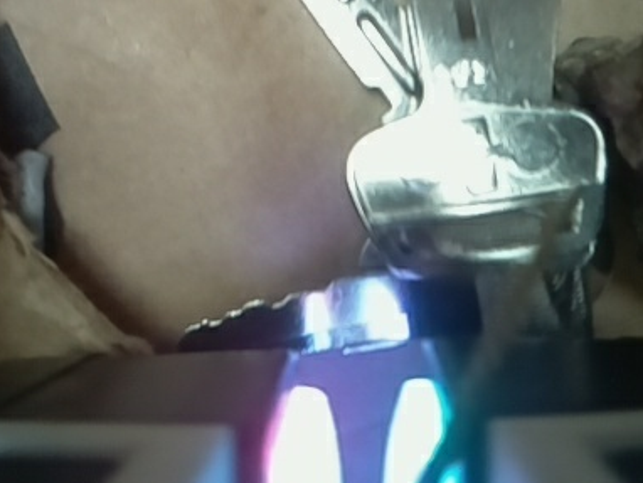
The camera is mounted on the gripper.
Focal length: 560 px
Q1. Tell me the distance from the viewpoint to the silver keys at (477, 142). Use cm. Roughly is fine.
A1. 6 cm

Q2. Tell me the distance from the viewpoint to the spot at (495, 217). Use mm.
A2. 58 mm

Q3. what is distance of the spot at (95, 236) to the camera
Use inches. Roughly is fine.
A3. 3 in

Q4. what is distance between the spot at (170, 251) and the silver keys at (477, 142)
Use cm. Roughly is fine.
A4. 4 cm

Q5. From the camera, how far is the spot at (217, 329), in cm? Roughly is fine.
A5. 7 cm

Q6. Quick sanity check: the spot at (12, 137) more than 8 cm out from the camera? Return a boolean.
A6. false

